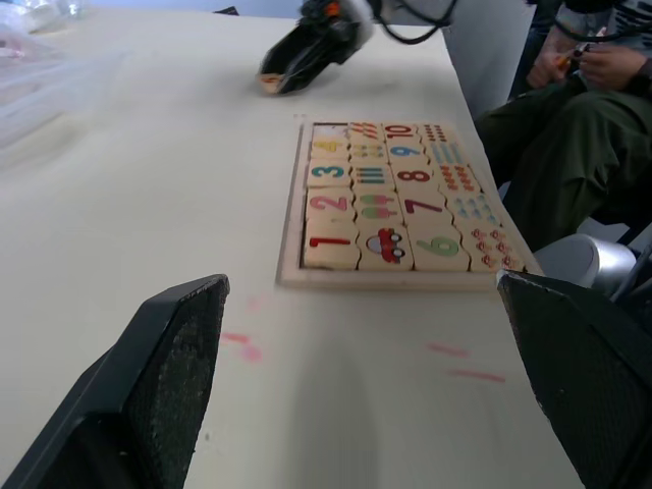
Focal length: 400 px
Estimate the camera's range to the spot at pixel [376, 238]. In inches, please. Looks like 8.4 in.
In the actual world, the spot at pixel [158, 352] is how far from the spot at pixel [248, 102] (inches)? roughly 14.0 in
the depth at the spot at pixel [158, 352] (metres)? Maybe 0.062 m.
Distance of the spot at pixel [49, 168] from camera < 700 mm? Yep.
